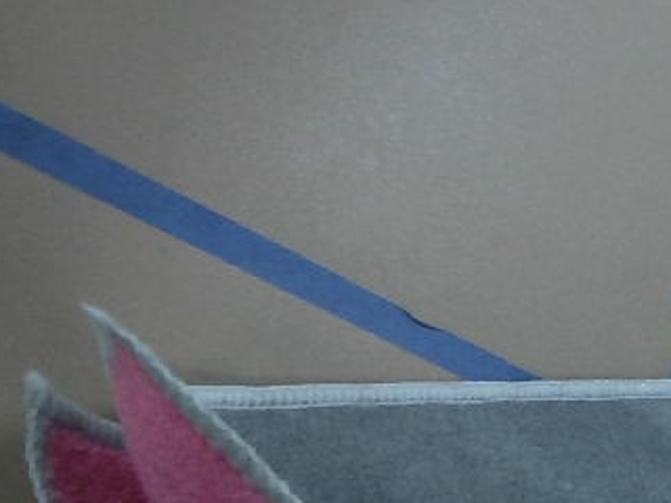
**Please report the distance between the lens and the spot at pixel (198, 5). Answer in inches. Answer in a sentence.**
Along the camera's viewing axis, the spot at pixel (198, 5) is 10.4 inches out.

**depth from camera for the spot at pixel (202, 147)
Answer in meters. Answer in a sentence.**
From where the picture was taken, the spot at pixel (202, 147) is about 0.256 meters away.

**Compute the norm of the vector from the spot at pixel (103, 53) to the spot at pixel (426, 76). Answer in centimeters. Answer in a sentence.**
Between the spot at pixel (103, 53) and the spot at pixel (426, 76), the distance is 9.4 centimeters.

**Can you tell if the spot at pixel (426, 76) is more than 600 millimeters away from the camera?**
no

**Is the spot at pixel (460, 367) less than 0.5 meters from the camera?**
yes

